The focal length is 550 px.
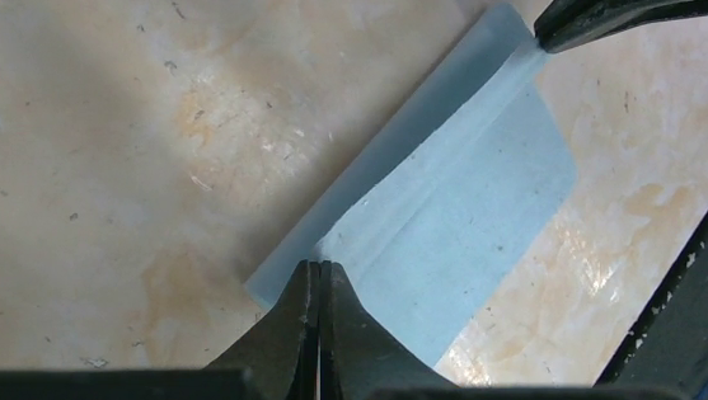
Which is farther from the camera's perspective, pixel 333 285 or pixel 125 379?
pixel 333 285

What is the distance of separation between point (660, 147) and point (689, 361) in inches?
4.50

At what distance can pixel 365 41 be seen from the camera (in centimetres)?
18.0

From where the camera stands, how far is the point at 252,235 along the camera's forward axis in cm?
16.5

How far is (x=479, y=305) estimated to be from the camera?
0.215 m

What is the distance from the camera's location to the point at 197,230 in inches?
6.13

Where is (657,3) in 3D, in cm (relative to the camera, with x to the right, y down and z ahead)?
(7.5, -4.9, 14.0)

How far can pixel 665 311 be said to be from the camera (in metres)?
0.280

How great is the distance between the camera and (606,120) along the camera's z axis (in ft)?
0.808

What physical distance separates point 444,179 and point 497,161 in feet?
0.089

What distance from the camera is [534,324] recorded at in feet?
0.765

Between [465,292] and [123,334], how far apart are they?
0.123 meters

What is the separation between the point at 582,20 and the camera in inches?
6.40

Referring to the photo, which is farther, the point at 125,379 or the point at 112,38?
the point at 112,38

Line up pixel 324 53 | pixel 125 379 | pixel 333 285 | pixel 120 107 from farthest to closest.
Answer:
pixel 324 53, pixel 120 107, pixel 333 285, pixel 125 379

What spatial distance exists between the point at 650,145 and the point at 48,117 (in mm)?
252

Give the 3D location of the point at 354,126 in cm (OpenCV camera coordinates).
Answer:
(0.0, -2.4, 18.0)

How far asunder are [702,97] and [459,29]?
0.160 meters

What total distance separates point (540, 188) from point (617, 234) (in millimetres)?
57

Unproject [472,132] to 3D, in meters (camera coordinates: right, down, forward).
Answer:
(0.043, -0.025, 0.205)

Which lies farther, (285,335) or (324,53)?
(324,53)

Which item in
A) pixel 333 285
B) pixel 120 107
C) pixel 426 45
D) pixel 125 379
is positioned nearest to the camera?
pixel 125 379

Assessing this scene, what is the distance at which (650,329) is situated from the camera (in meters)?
0.275
